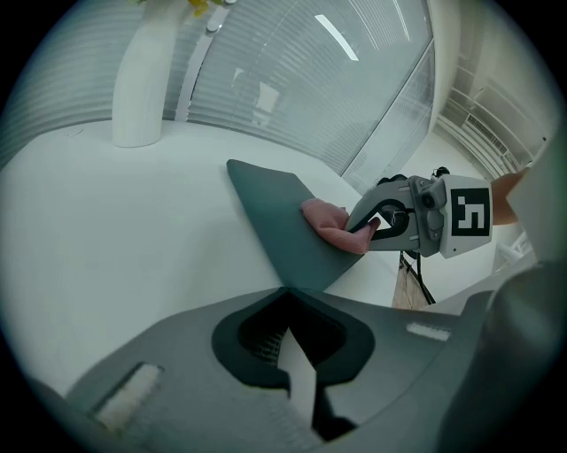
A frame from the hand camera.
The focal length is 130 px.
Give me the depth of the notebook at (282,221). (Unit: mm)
169 millimeters

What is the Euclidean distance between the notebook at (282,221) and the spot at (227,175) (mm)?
118 millimeters

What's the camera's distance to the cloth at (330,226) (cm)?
17.8 centimeters

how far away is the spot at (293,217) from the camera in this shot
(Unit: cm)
18.7 centimeters

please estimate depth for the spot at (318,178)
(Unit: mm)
422 millimeters

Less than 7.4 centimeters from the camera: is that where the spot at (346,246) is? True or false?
false

